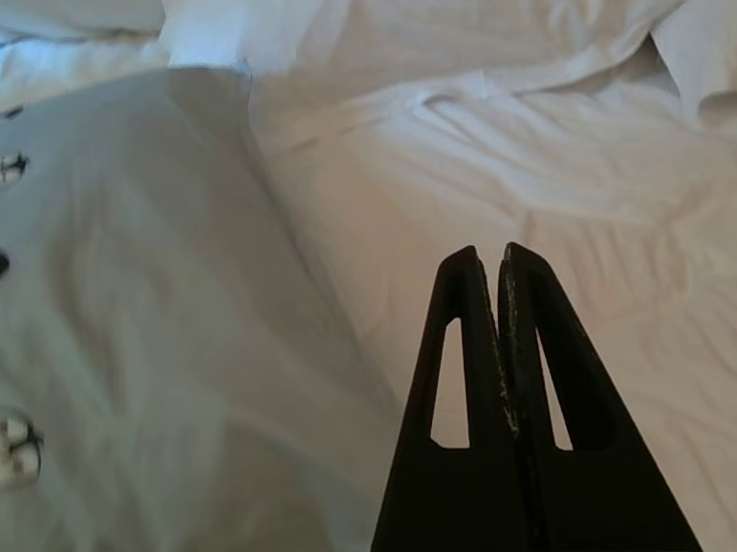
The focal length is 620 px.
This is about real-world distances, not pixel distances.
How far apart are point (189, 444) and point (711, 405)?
1.232ft

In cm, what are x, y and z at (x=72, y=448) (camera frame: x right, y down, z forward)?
(-15.1, 8.9, 33.7)

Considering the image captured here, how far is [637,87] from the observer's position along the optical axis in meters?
0.77

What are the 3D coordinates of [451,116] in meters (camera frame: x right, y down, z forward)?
(0.104, -0.197, 0.761)

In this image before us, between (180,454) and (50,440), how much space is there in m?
0.07

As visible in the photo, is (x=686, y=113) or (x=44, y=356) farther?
(x=686, y=113)

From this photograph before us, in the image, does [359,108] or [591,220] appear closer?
[591,220]

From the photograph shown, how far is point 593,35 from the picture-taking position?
76.3 cm

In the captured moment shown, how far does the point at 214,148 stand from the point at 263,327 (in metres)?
0.22

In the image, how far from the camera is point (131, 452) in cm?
33.2

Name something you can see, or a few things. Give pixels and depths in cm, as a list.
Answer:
- penguin pillow (75, 345): 36.2 cm

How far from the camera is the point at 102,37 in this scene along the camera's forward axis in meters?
0.95

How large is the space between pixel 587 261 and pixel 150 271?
0.39 meters

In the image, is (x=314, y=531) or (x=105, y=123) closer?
(x=314, y=531)

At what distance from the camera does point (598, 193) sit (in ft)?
2.10

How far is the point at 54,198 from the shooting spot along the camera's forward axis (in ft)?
1.42

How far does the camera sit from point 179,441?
0.33 meters

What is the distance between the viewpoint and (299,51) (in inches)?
28.93
